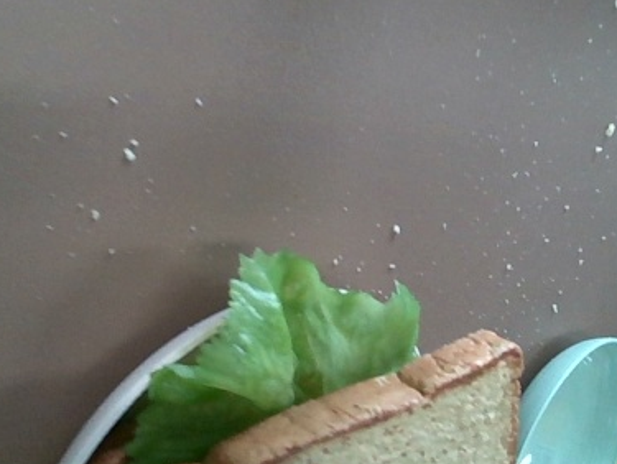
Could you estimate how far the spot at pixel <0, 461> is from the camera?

Close to 187 mm.

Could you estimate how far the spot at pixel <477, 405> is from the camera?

Close to 238 mm.

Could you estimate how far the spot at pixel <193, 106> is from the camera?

Close to 208 mm.

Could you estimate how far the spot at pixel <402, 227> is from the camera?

Close to 302 mm.

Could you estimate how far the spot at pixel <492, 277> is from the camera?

Close to 373 mm.

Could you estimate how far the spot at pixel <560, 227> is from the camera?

Close to 420 mm.

